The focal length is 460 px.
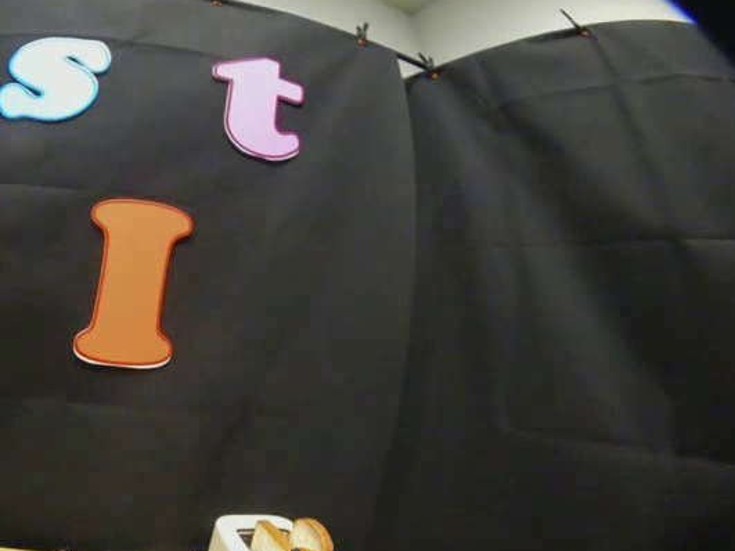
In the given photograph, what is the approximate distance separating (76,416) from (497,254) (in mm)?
796

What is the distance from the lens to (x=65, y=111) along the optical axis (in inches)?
22.75

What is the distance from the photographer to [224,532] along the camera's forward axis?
0.451 m

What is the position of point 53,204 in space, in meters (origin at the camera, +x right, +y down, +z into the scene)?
(-0.462, -0.150, 0.555)

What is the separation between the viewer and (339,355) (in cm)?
81.4

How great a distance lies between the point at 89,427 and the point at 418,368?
2.049ft

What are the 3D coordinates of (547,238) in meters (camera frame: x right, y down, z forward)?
(0.332, -0.087, 0.753)

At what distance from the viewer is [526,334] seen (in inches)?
29.01

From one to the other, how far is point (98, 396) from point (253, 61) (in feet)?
2.588

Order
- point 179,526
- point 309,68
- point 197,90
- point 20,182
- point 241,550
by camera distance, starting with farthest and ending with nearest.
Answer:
point 309,68 → point 197,90 → point 179,526 → point 20,182 → point 241,550

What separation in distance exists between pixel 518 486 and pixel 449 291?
42.2 cm

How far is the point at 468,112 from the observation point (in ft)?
3.041

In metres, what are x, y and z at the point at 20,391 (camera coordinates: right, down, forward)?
(-0.508, 0.185, 0.488)

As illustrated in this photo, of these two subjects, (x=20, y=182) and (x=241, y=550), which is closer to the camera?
(x=241, y=550)

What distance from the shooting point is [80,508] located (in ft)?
1.676

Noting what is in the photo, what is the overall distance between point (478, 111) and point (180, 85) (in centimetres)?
61.0

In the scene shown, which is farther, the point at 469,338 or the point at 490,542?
the point at 469,338

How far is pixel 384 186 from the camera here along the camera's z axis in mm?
935

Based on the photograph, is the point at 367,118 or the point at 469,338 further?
the point at 367,118

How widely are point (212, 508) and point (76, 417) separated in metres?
0.310

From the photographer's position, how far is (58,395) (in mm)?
524

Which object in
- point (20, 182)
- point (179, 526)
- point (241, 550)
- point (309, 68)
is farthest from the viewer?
point (309, 68)

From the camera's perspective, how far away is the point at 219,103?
2.447 feet
